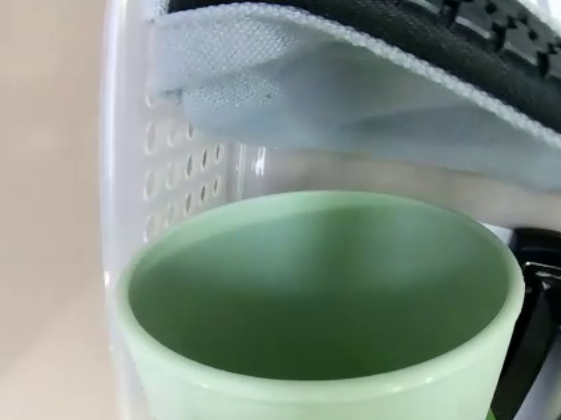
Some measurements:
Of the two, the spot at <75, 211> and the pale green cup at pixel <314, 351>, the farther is the spot at <75, 211>.
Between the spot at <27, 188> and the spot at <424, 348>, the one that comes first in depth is the spot at <424, 348>.
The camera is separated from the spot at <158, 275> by 106 millimetres.
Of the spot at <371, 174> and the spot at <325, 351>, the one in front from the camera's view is the spot at <325, 351>.
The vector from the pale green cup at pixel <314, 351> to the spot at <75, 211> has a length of 130 millimetres.
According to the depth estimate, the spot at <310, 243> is 129 millimetres from the camera.
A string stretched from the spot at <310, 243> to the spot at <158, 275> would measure 43 millimetres.
